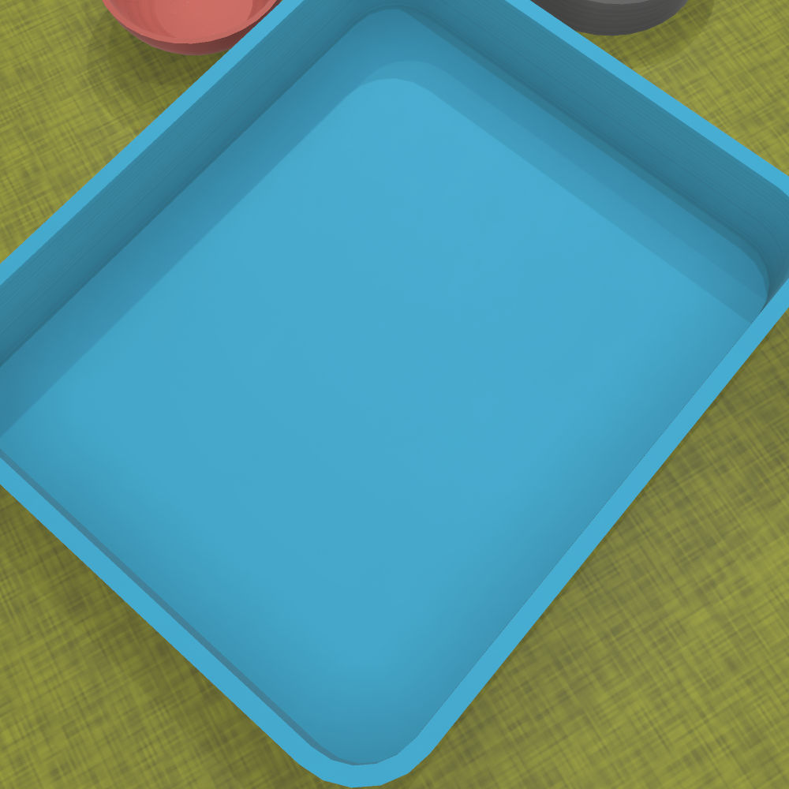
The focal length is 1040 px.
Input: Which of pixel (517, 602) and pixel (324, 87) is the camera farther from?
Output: Pixel (324, 87).
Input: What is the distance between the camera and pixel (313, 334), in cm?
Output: About 48.0cm.
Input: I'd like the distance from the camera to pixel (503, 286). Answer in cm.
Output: About 48.6cm.
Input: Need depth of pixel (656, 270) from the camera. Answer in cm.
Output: About 48.8cm.
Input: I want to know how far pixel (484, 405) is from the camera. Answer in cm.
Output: About 46.8cm.
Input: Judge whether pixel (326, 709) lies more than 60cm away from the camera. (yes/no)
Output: No.
